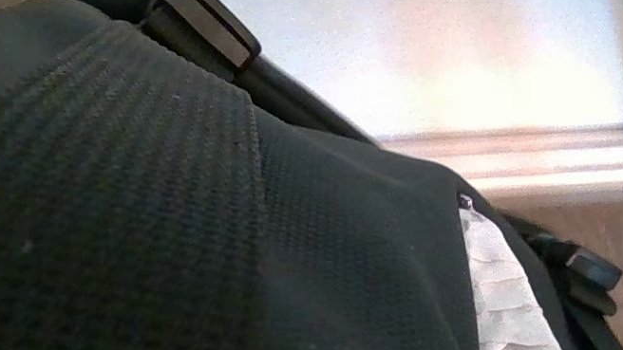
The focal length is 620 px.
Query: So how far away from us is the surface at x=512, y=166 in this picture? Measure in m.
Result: 0.95
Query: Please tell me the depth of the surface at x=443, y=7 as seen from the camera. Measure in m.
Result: 1.06
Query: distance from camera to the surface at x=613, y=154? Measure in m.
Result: 0.97
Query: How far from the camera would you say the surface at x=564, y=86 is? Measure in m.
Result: 1.01
